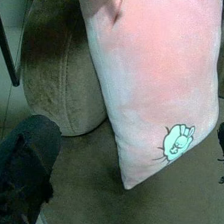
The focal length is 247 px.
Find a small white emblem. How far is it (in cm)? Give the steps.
Position in the image: (178, 142)
Edges: (168, 161), (185, 125)
Size in pixels = sqrt((185 - 168)^2 + (161 - 125)^2) = 40 px
True size ≈ 7.4 cm
Depth = focal length * true size / size in pixels = 247 * 7.4 / 40 = 45.7 cm
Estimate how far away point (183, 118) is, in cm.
41.9
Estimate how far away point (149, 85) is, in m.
0.357
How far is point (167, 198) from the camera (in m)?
0.463
